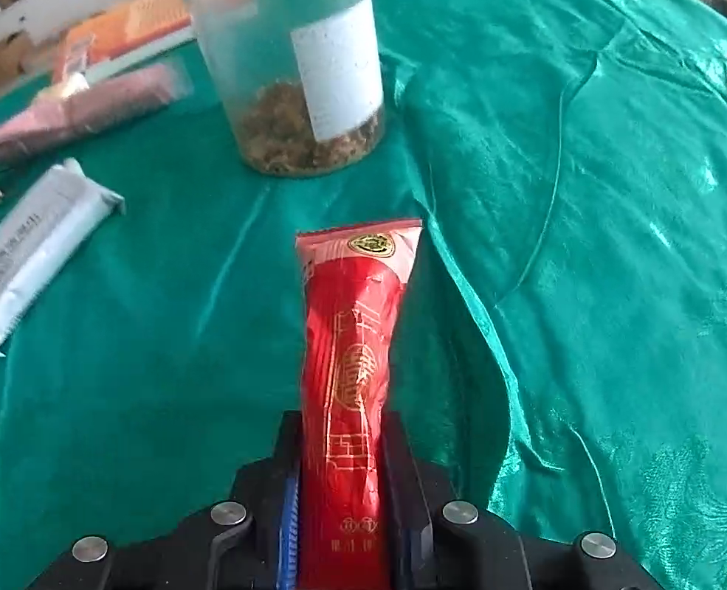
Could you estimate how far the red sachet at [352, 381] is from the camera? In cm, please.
9.5 cm
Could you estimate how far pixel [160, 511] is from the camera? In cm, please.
13.6 cm
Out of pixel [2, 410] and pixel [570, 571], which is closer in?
Pixel [570, 571]
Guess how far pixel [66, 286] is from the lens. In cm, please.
20.0 cm
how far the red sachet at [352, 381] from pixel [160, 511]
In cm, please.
9.8 cm
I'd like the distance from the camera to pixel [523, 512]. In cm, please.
12.4 cm
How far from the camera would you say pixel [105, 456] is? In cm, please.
14.9 cm
